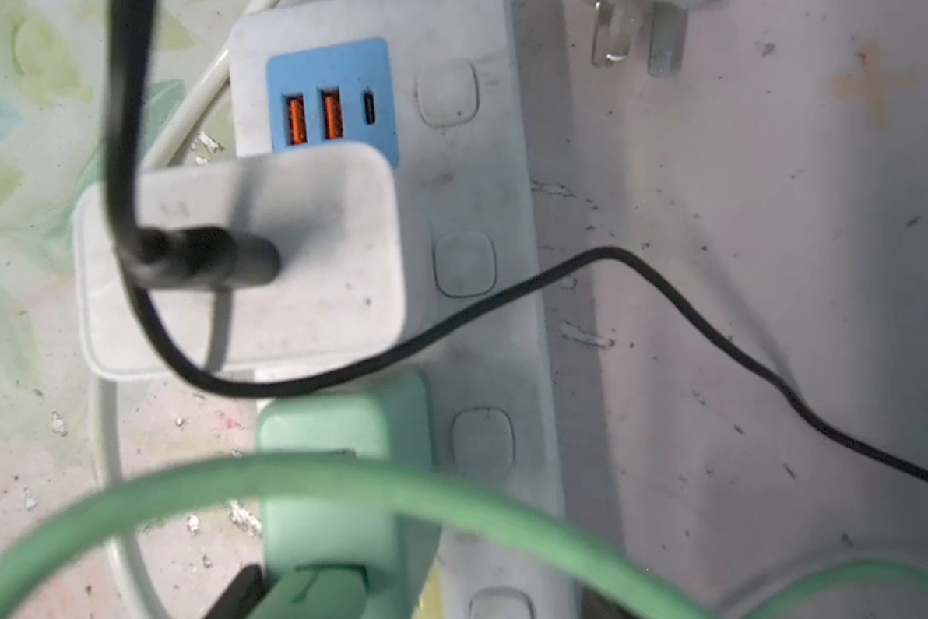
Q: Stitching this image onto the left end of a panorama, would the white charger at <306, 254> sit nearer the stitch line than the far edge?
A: no
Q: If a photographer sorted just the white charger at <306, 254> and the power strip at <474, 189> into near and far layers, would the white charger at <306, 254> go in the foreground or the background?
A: the foreground
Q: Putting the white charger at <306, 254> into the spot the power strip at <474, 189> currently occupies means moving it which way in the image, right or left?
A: right
